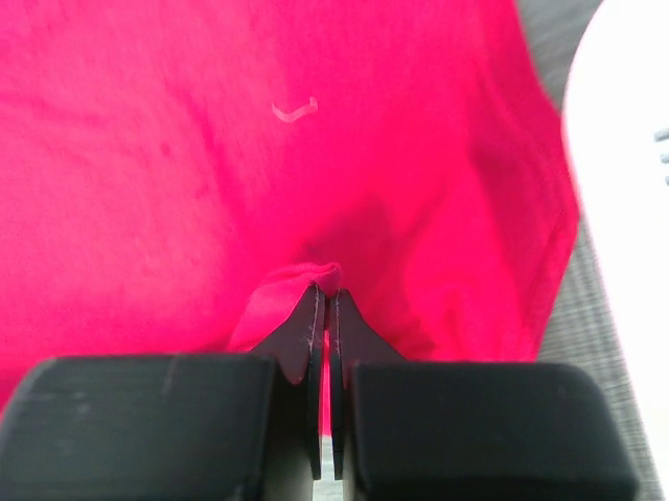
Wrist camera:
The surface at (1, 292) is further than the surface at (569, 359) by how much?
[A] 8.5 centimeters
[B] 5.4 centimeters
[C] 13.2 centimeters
C
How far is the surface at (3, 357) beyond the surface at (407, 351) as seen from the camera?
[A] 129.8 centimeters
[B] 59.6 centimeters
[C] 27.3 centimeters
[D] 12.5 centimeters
D
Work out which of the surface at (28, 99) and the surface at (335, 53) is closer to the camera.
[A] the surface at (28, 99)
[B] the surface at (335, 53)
B
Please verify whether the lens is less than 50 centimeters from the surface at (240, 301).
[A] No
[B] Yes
B
